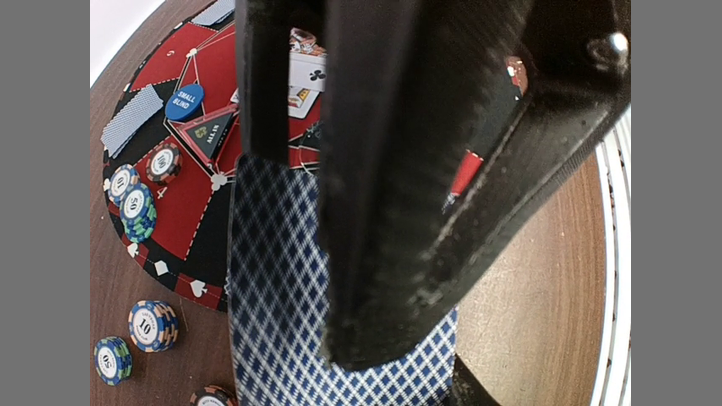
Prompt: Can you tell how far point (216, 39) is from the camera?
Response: About 0.279 meters.

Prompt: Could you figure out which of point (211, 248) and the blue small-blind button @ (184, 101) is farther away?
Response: The blue small-blind button @ (184, 101), by depth.

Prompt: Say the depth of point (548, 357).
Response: Depth: 0.169 meters.

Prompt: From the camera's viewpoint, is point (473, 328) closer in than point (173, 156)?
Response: yes

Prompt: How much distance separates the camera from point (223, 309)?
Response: The camera is 0.179 meters from point (223, 309).

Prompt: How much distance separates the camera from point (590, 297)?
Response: 0.184 meters.

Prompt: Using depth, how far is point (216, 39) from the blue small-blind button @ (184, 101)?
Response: Looks like 0.111 meters.

